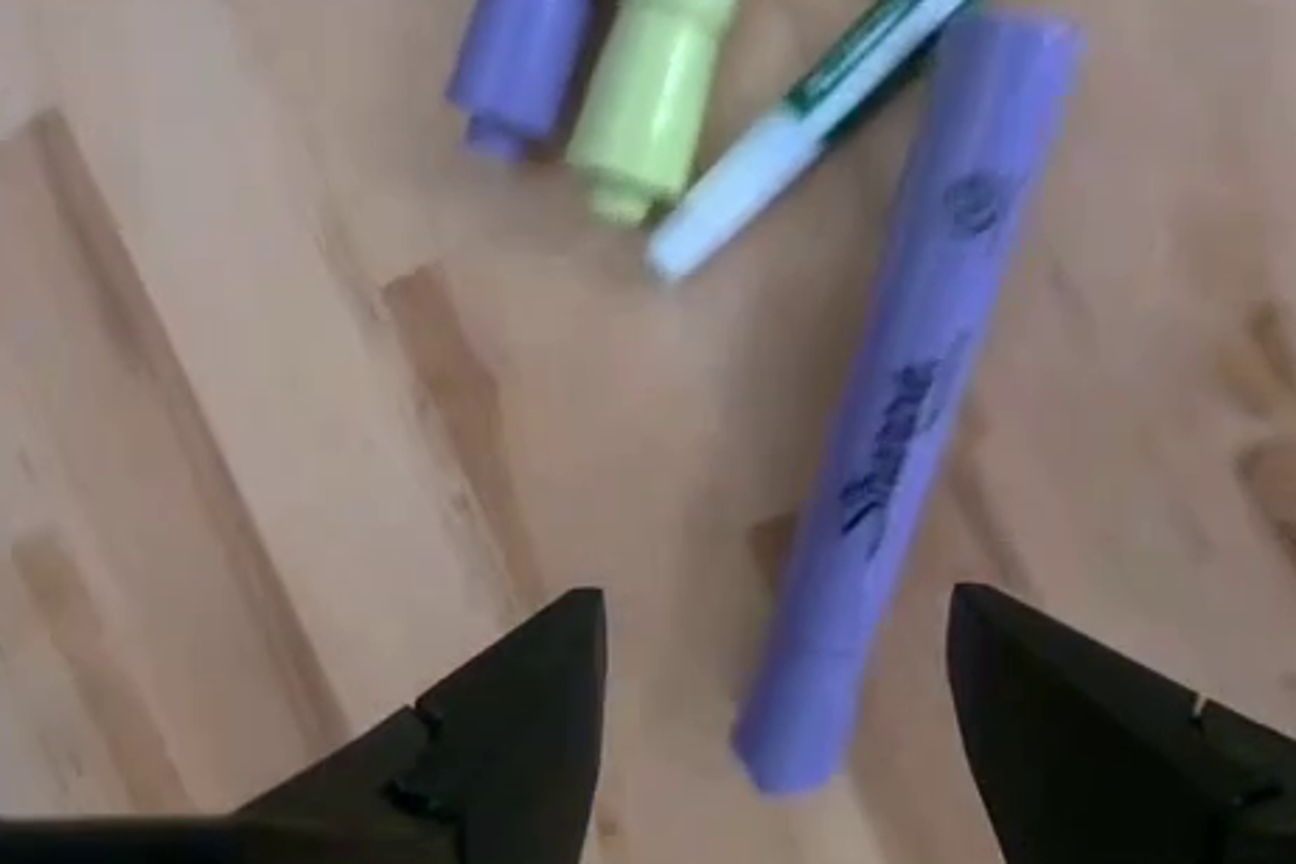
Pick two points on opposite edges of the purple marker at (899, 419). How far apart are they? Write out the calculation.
True size: about 11.8 cm
Opposite edges: (790, 793), (1018, 18)
Apparent size = sqrt((1018 - 790)^2 + (793 - 18)^2) = 808 px
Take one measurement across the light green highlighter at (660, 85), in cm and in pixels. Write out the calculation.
True size: about 1.7 cm
Opposite edges: (597, 68), (707, 99)
Apparent size = sqrt((707 - 597)^2 + (99 - 68)^2) = 114 px
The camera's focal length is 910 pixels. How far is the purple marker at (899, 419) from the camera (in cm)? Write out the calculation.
Depth = focal length * true size / apparent size = 910 * 11.8 / 808 = 13.3 cm
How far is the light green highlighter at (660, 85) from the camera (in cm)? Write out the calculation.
Depth = focal length * true size / apparent size = 910 * 1.7 / 114 = 13.6 cm
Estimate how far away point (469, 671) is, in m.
0.081
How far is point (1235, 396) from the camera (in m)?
0.136
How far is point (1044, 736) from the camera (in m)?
0.081
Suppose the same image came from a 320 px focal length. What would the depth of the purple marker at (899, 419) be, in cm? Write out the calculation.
Depth = focal length * true size / apparent size = 320 * 11.8 / 808 = 4.7 cm
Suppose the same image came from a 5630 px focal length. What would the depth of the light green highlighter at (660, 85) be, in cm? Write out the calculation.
Depth = focal length * true size / apparent size = 5630 * 1.7 / 114 = 84.0 cm
